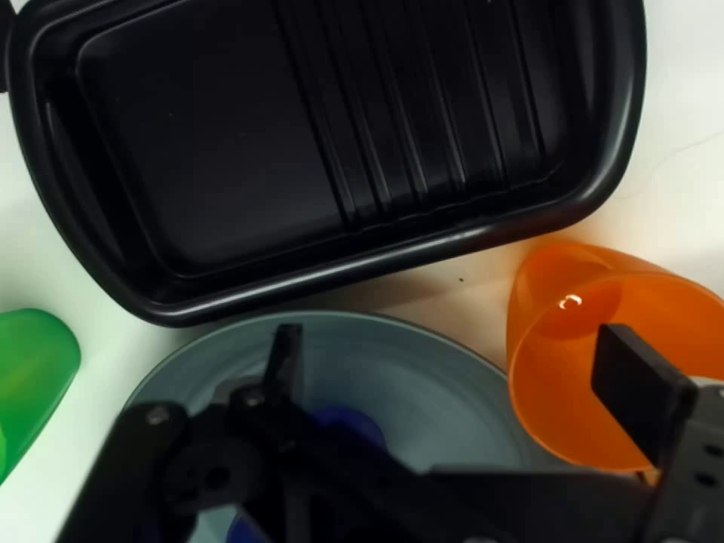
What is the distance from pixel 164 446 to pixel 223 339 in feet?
0.551

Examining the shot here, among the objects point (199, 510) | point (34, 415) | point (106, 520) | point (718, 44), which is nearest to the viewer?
point (106, 520)

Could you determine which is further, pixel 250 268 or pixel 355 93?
pixel 250 268

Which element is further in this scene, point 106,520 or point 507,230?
point 507,230

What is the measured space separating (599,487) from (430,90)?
0.615 feet

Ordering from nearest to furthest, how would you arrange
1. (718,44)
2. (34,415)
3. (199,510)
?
(199,510)
(718,44)
(34,415)

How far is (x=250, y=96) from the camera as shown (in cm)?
24.9

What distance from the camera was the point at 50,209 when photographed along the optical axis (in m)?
0.245

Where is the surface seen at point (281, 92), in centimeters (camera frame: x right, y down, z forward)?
(-3.6, -8.1, 24.8)

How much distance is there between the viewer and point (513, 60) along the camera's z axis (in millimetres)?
235

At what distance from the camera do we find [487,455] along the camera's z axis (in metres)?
0.298

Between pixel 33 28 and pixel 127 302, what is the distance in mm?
122

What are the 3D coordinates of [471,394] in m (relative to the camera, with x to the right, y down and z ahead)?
(0.055, 0.062, 0.280)

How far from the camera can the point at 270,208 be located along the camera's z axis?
0.875ft

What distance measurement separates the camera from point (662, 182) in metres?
0.250

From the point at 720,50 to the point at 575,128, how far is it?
0.203 ft

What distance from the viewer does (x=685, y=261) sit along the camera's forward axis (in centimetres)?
26.1

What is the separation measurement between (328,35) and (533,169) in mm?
107

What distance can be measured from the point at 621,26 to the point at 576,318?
5.14 inches

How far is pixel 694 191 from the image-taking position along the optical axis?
25.0 centimetres

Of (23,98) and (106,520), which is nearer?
(106,520)

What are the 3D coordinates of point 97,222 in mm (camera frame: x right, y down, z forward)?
(-122, -23, 251)

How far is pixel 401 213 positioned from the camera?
261 mm
